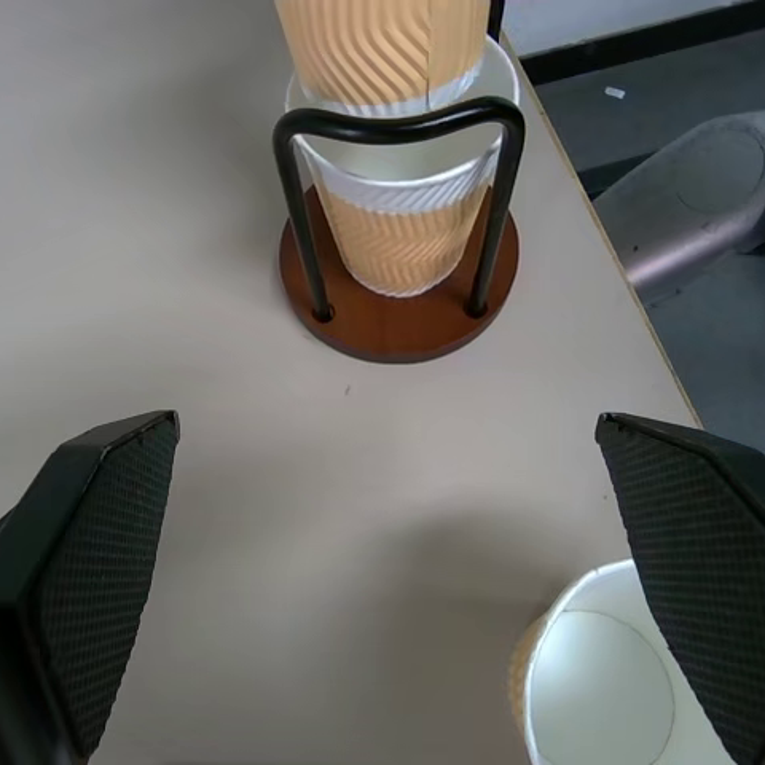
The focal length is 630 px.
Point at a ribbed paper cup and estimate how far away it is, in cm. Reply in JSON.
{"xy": [372, 56], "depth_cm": 15.1}
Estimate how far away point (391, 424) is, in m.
0.265
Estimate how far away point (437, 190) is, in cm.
18.3
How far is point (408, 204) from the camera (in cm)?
19.4
